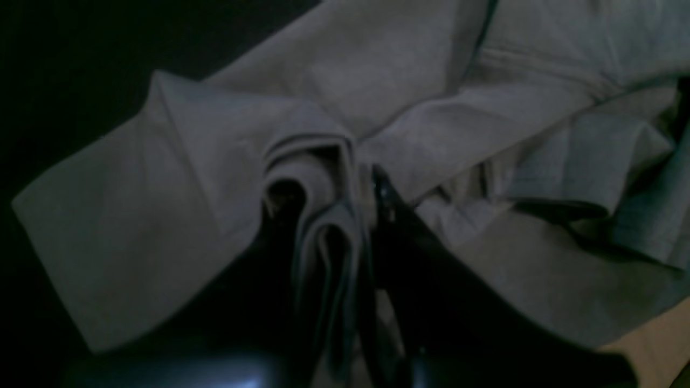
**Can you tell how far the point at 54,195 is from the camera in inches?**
6.2

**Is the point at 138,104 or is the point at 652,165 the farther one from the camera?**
point at 138,104

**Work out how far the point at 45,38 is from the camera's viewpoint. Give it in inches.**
5.7

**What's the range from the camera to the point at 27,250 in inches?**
6.6

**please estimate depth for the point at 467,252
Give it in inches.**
5.3

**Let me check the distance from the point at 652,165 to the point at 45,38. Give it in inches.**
11.3

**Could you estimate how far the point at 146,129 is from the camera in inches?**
5.6

